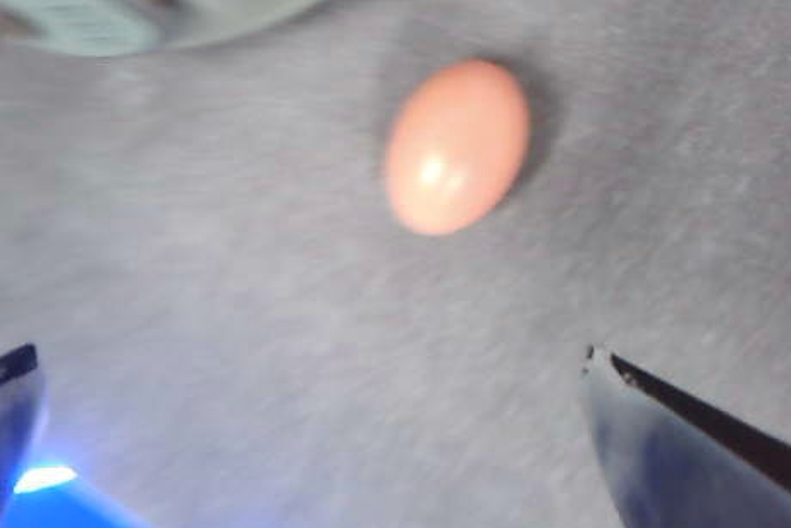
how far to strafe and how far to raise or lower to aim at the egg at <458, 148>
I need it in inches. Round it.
2 in to the right / 0 in up

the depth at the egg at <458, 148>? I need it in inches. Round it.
10 in

